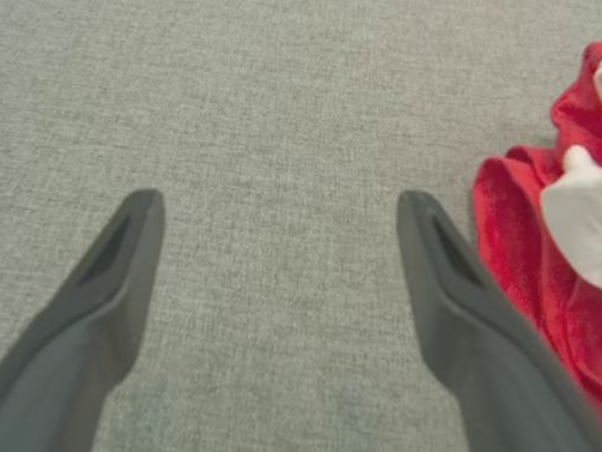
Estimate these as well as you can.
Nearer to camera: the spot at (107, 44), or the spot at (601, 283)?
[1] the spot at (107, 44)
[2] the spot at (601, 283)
2
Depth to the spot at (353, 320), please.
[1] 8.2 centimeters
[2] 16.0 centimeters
2
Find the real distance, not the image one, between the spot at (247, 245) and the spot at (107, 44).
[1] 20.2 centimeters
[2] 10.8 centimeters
2
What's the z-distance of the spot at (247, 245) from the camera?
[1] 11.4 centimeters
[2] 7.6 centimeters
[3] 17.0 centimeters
3
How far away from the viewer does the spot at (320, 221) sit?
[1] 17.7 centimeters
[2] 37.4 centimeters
1
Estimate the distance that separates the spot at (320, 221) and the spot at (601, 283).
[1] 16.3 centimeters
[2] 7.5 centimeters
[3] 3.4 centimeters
2
